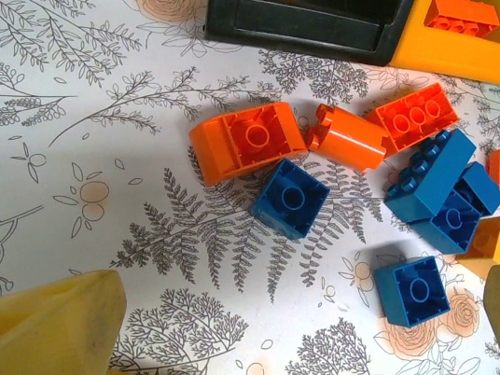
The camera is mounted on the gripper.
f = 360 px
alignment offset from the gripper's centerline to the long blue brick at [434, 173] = right by 8cm, down by 4cm
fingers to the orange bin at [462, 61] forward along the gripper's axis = 19cm
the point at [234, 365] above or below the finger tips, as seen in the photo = below
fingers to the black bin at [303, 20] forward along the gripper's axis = 15cm
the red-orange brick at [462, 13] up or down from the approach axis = up
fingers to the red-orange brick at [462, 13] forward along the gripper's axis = 22cm
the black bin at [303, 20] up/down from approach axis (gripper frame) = up by 5cm
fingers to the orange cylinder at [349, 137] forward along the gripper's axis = 12cm
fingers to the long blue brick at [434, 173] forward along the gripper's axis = 13cm
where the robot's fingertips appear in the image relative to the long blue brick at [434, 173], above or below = below
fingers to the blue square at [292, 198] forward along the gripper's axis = 10cm
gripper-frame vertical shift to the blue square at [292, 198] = down by 4cm
